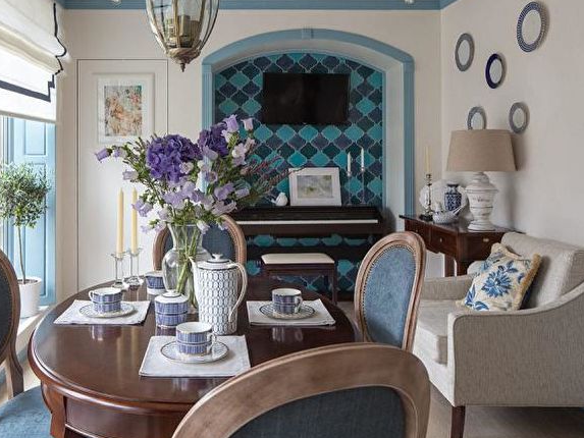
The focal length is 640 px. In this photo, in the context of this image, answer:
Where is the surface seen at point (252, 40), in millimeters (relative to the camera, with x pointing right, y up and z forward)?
(-324, 1453, 5199)

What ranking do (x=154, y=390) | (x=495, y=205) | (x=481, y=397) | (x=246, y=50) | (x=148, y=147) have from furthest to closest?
(x=246, y=50) > (x=495, y=205) > (x=481, y=397) > (x=148, y=147) > (x=154, y=390)

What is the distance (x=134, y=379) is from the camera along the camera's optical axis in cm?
144

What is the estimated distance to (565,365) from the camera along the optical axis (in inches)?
118

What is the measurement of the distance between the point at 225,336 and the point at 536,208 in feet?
8.76

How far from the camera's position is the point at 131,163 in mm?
1844

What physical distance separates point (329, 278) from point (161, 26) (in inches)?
142

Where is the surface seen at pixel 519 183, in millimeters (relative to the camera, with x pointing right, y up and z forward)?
(1424, 221, 4093)

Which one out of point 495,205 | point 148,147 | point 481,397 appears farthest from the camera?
point 495,205

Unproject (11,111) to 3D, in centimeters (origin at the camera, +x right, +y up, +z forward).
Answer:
(-164, 63, 370)

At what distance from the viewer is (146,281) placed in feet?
7.98

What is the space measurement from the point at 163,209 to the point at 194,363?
20.9 inches

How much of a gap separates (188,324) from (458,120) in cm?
385

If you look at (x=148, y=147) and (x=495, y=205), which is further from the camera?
(x=495, y=205)

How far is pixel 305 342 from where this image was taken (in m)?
1.77

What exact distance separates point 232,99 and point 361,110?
1.18 m

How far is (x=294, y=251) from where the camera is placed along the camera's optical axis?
18.9 feet

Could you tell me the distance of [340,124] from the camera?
5.87m

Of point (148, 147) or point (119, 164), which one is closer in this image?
point (148, 147)

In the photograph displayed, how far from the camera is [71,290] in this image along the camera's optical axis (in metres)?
5.17

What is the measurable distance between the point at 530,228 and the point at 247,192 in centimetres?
262

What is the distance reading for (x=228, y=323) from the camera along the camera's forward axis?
1821mm

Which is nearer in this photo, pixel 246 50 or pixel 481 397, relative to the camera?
pixel 481 397
